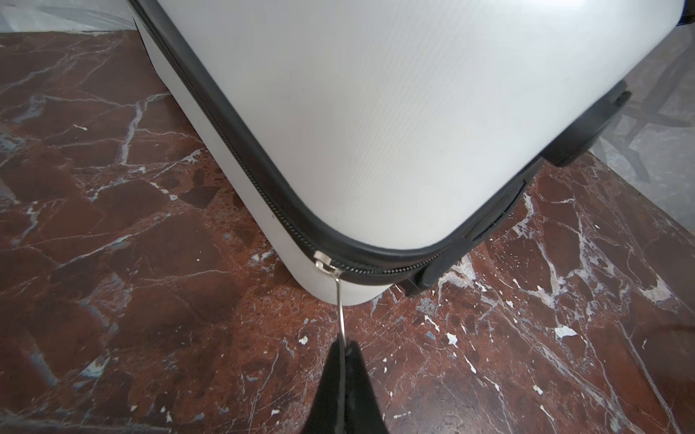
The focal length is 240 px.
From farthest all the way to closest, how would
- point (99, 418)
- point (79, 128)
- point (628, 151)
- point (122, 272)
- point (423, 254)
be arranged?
1. point (628, 151)
2. point (79, 128)
3. point (122, 272)
4. point (99, 418)
5. point (423, 254)

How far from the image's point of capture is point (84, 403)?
0.138 m

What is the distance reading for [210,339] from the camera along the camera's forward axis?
16.9 cm

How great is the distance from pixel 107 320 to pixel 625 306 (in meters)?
0.504

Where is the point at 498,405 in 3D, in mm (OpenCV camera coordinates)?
(121, 142, 195)

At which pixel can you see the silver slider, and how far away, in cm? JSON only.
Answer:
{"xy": [323, 263], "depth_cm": 10.8}

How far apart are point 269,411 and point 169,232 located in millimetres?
147

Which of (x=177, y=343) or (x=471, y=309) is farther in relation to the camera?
(x=471, y=309)

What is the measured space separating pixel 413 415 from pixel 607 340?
0.239 metres

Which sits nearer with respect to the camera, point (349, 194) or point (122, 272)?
point (349, 194)

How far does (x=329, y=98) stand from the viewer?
6.9cm

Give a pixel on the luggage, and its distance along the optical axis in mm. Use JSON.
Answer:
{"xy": [375, 112], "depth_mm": 65}

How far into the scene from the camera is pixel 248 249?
0.678 ft

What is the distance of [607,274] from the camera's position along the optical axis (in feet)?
1.010

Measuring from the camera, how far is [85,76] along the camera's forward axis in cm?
25.7

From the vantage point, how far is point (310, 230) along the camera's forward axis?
3.90 inches

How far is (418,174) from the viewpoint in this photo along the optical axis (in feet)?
0.248

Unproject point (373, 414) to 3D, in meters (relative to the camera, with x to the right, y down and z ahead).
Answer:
(0.007, 0.046, 0.061)

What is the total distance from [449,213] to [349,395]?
0.220 feet
